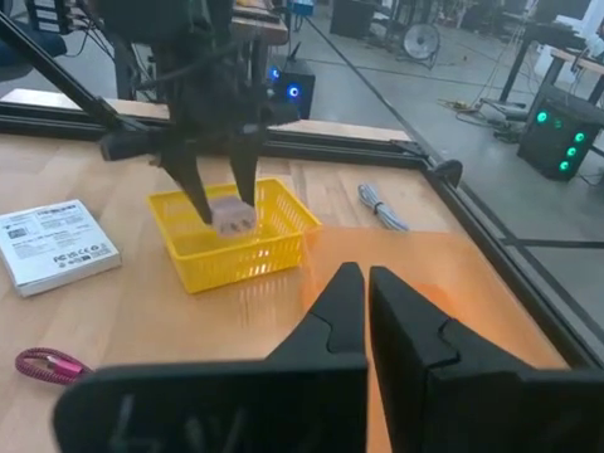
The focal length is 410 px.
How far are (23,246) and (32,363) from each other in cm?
13.6

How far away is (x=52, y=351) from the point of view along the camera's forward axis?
325mm

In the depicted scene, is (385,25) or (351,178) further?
(385,25)

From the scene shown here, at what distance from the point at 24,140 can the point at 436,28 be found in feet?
17.326

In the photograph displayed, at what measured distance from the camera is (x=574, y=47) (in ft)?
10.760

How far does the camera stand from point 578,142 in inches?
120.32

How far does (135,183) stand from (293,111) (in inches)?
10.31

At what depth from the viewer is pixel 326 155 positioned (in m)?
0.701

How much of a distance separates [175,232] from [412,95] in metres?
4.537

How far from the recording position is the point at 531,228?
2.436 metres

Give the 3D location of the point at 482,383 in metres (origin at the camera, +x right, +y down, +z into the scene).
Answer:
(0.022, 0.019, 0.048)

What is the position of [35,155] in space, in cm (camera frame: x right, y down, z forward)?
(-35.6, -9.6, 57.7)

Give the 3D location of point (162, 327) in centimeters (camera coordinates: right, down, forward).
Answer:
(-12.0, 8.8, 36.5)

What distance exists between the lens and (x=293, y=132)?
0.736m

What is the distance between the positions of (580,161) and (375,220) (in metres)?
3.412

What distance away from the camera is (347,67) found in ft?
16.089

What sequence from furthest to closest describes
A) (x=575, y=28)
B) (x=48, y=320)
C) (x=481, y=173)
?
1. (x=575, y=28)
2. (x=481, y=173)
3. (x=48, y=320)

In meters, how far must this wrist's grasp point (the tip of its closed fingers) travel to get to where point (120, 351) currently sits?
0.296

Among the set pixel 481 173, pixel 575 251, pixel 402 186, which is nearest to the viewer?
pixel 402 186

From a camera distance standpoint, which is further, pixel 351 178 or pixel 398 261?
pixel 351 178

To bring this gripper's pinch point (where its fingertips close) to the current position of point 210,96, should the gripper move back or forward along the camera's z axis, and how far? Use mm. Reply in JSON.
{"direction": "forward", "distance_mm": 233}

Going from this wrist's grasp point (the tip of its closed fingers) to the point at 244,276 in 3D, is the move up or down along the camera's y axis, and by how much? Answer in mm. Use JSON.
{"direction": "down", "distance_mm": 31}

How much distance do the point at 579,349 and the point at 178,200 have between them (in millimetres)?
431

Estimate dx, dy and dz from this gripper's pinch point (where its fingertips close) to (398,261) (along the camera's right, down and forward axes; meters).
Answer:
(0.086, 0.020, 0.333)

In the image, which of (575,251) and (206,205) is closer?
(206,205)

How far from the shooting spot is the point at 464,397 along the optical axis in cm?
5.2

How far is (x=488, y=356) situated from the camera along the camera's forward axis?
0.062 m
